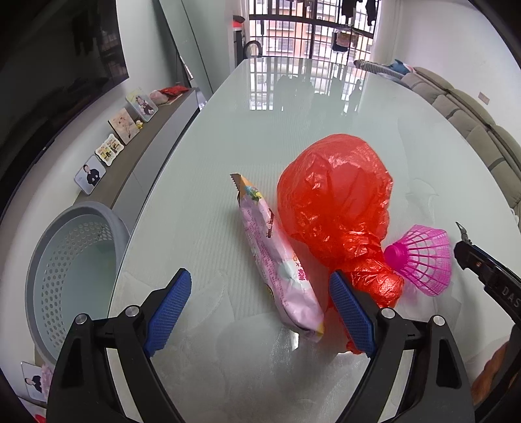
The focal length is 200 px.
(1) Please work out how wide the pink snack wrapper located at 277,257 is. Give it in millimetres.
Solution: Close to 28 mm.
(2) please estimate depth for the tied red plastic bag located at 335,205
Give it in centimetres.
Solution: The tied red plastic bag located at 335,205 sits about 11.0 cm away.
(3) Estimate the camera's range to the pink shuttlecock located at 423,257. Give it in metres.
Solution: Roughly 0.110 m.
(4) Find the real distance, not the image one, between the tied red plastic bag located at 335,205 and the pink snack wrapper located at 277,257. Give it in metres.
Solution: Just about 0.049 m.
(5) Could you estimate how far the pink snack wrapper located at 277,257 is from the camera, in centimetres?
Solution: That's 12.7 cm.
